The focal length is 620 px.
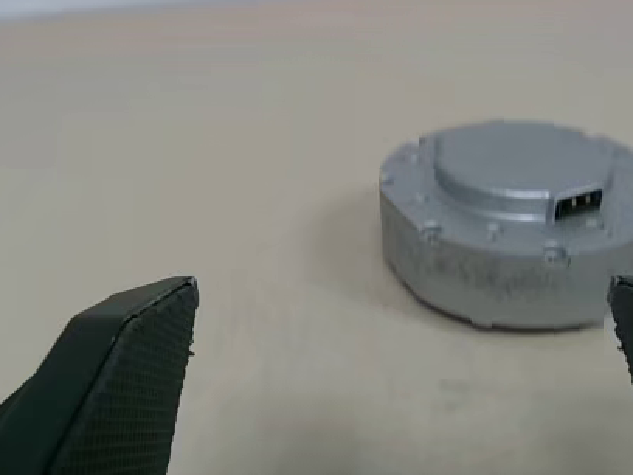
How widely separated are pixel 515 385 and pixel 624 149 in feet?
0.27

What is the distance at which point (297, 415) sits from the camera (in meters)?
0.15

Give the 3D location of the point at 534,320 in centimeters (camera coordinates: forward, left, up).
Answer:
(16.2, -5.9, -2.2)

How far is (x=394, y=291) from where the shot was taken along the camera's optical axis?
0.19 meters

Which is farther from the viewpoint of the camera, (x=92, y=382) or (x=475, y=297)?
(x=475, y=297)

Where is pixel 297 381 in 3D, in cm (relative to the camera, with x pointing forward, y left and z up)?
(16.4, 0.5, -3.9)

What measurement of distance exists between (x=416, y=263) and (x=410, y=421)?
47 mm

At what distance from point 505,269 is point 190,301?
9.0 cm

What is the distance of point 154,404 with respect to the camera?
0.08 metres

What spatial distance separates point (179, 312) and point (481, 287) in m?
0.10

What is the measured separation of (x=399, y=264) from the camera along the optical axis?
0.18 meters

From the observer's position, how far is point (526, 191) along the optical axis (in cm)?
15.9

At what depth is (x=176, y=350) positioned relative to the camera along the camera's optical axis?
93 mm

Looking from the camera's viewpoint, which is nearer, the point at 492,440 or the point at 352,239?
the point at 492,440

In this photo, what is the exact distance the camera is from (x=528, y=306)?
0.524ft

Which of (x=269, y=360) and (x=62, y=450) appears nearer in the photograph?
(x=62, y=450)

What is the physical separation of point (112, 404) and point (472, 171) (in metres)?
0.13

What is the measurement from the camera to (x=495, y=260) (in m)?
0.16

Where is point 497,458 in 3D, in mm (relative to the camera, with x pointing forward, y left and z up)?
(134, -41, -50)

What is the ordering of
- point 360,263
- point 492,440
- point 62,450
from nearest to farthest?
point 62,450, point 492,440, point 360,263

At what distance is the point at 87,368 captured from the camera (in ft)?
0.22

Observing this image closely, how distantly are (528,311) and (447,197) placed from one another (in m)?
0.04

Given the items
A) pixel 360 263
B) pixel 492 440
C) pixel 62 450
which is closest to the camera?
pixel 62 450
